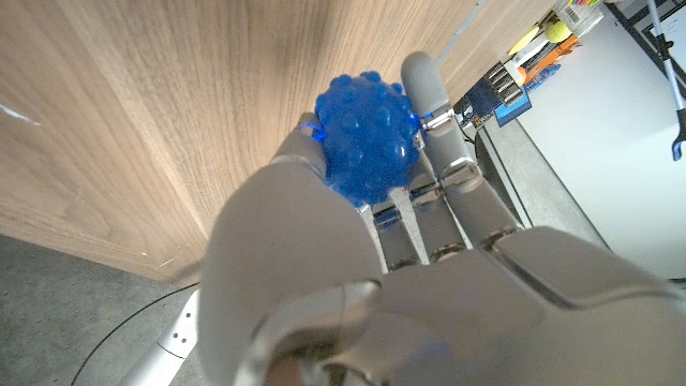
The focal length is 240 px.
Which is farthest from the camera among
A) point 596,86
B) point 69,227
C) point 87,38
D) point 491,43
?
point 596,86

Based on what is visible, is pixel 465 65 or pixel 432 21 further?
pixel 465 65

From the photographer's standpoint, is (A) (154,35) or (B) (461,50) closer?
(A) (154,35)

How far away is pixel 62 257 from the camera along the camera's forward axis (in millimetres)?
762

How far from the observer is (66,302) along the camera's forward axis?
0.731 meters

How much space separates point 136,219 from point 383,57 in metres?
0.306

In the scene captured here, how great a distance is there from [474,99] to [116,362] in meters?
1.326

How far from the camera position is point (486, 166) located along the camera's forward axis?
37.65 inches

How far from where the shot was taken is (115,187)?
0.195 metres

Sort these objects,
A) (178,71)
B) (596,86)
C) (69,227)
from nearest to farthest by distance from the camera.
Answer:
(178,71) < (69,227) < (596,86)

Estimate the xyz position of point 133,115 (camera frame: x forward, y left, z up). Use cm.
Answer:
(15.3, 13.6, 5.3)

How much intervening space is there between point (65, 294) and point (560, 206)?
273.4 centimetres

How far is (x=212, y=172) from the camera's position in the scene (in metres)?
0.257

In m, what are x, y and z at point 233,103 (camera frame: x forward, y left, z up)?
(0.191, 0.089, 0.075)

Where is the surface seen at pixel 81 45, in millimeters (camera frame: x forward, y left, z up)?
(111, 122, 68)

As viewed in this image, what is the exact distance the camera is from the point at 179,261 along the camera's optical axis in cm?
43.9

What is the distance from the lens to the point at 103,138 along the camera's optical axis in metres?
0.155

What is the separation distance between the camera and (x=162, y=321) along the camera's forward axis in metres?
0.791

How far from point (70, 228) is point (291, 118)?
21.5cm

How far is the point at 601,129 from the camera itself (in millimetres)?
1646

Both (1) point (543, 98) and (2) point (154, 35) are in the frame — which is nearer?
(2) point (154, 35)

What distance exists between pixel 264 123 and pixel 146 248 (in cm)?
24.1

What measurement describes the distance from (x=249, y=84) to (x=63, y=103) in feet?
0.335
